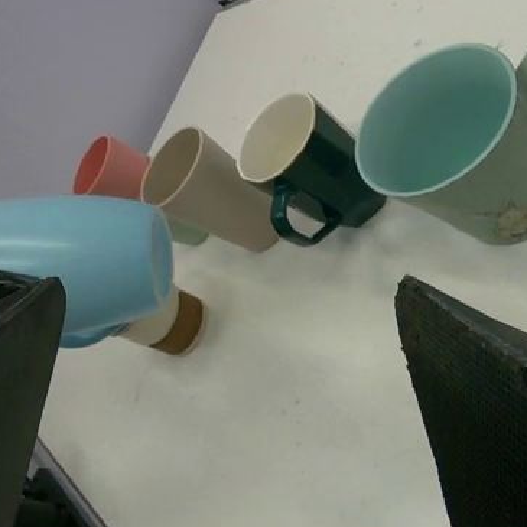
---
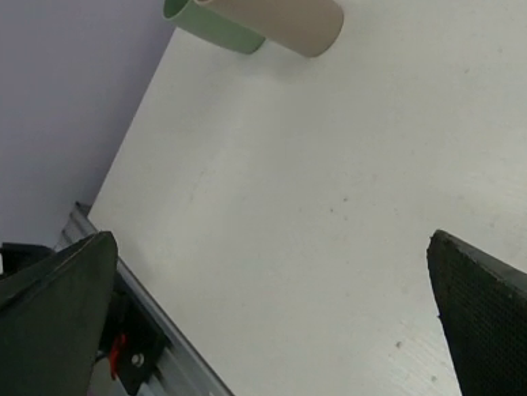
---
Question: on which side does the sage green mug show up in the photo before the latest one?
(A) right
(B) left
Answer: (A) right

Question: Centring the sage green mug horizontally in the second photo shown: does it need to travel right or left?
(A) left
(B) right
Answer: (B) right

